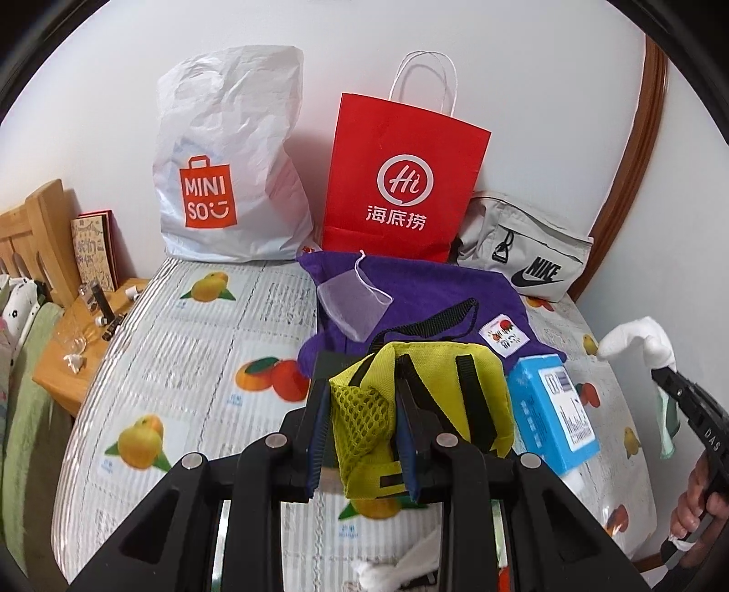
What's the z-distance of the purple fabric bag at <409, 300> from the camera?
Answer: 422mm
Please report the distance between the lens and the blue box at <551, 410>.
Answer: 256mm
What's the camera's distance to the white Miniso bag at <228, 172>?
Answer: 280mm
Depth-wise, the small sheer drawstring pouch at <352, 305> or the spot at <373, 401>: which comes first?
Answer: The spot at <373, 401>
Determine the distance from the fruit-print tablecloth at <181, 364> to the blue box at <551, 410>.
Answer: 432mm
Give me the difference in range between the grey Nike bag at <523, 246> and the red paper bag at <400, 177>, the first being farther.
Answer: 70mm
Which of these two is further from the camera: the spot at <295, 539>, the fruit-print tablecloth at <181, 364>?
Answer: The fruit-print tablecloth at <181, 364>
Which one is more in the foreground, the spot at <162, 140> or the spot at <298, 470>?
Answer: The spot at <298, 470>
